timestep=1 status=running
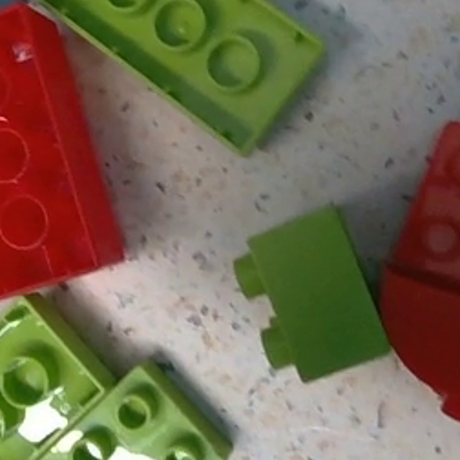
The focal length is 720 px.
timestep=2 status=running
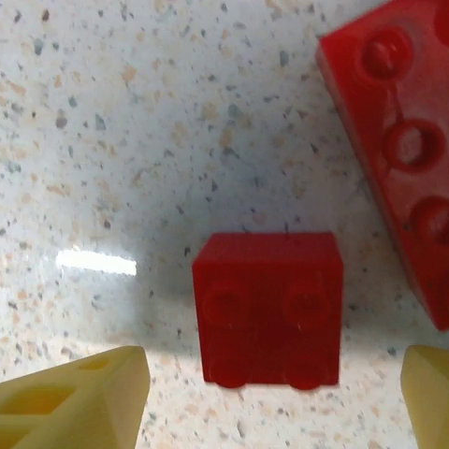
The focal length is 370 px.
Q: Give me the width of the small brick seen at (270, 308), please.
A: 3.1 cm
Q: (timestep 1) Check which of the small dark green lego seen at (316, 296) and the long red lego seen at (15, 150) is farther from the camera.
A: The long red lego
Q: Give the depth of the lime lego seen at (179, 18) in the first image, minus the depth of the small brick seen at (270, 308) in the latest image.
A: 9.4 cm
